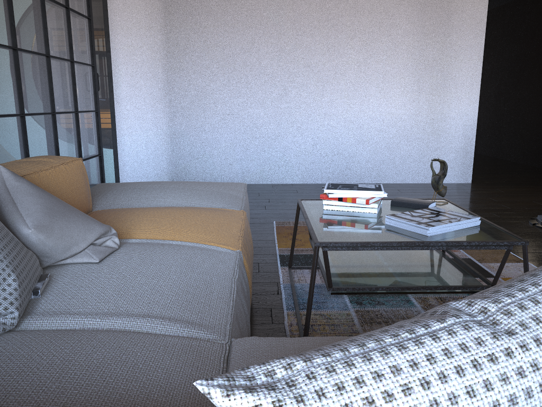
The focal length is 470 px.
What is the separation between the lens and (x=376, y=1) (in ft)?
16.0

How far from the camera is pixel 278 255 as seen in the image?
2766 mm

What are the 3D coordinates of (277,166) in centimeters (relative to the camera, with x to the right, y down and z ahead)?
(7, -44, 522)

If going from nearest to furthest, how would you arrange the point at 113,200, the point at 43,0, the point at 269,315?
1. the point at 269,315
2. the point at 113,200
3. the point at 43,0

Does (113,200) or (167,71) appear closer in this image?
(113,200)

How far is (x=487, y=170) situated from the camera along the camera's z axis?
6259 millimetres

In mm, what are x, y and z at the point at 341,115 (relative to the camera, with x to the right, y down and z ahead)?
(770, -994, 5118)

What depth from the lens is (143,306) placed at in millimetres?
1139

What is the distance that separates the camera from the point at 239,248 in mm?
1749

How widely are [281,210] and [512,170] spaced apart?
13.0 ft

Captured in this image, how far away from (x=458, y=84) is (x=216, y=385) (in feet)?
17.6

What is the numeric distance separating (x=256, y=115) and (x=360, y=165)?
1.28 m

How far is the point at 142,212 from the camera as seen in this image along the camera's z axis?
2.06 metres

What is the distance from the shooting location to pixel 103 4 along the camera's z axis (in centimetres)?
482

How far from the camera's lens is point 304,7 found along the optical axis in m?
4.87

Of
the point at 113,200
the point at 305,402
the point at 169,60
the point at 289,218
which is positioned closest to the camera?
the point at 305,402

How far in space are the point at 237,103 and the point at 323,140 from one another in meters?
1.01

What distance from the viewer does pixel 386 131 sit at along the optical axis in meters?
5.17

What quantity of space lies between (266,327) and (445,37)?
4251 millimetres

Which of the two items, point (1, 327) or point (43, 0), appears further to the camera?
point (43, 0)

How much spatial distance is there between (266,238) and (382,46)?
290 cm

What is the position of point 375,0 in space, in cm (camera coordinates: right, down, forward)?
(109, -213, 487)

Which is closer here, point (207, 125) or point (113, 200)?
point (113, 200)
